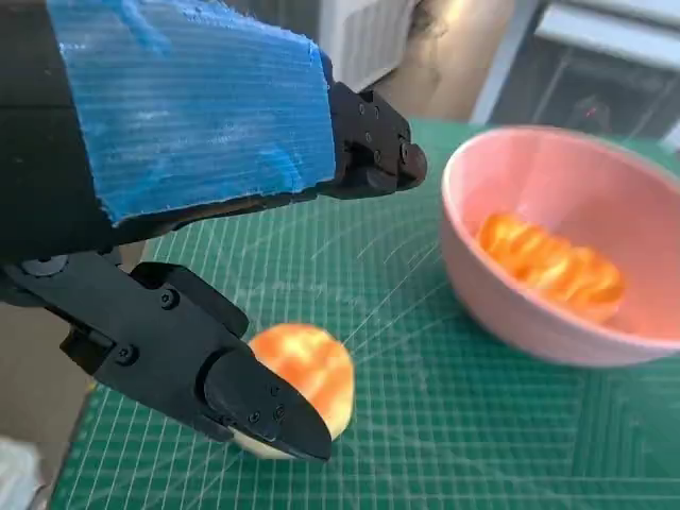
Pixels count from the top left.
1. Where along the depth axis is the bowl seen at (494, 282), counting from the camera, in centimetres?
22.9 cm.
2. How far back from the lens is the point at (562, 121), in centimetres?
128.9 cm.
3. Estimate the real-world distance between the bowl seen at (494, 282) and the point at (466, 160). I need it in centimetres.
11.3 cm.
4. What's the z-distance of the point at (487, 273) from the camera, in centimetres?
23.1 cm.
